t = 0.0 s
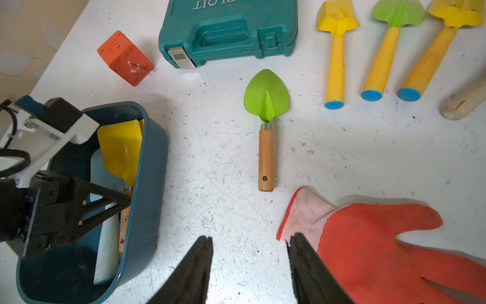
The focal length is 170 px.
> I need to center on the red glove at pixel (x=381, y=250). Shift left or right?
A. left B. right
B. right
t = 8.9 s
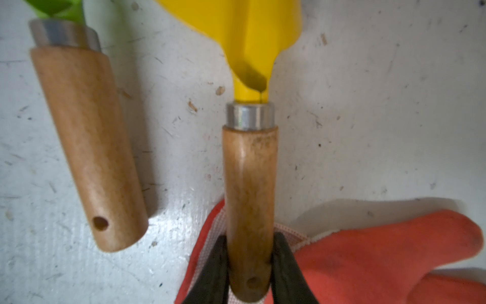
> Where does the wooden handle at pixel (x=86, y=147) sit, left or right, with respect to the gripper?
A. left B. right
A. left
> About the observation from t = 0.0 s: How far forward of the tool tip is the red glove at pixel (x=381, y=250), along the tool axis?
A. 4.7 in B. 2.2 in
B. 2.2 in
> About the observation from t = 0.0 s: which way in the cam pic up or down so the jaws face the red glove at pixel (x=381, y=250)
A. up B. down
B. down
